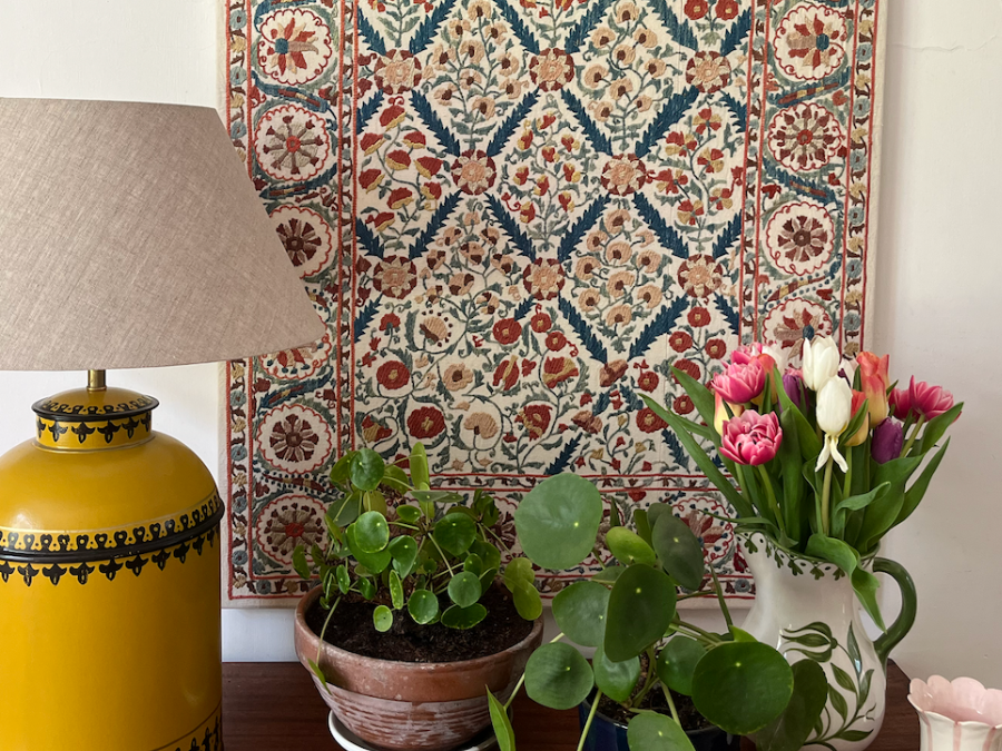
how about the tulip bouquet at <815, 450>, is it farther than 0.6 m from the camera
yes
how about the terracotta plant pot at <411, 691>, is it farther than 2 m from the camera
no
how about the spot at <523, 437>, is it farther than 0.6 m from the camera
yes
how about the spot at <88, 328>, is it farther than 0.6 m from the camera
yes
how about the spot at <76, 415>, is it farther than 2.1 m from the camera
no
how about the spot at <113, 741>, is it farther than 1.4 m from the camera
no
